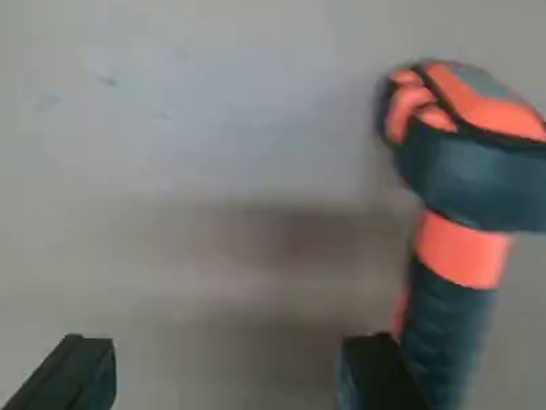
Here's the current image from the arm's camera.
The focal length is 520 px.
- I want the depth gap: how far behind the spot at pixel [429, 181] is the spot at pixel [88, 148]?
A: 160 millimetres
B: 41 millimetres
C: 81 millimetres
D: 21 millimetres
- C
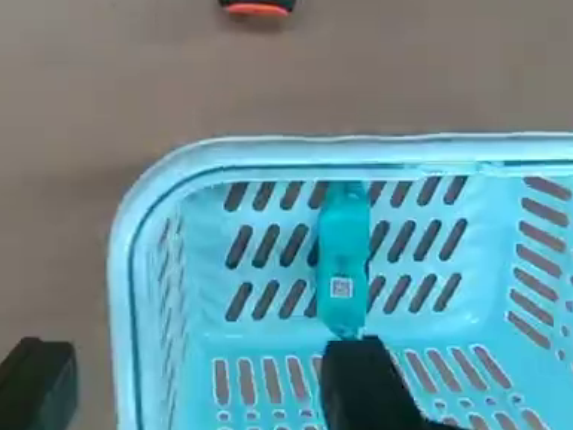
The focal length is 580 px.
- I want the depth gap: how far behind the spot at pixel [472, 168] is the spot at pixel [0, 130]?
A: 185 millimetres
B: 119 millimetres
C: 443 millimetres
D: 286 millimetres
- B
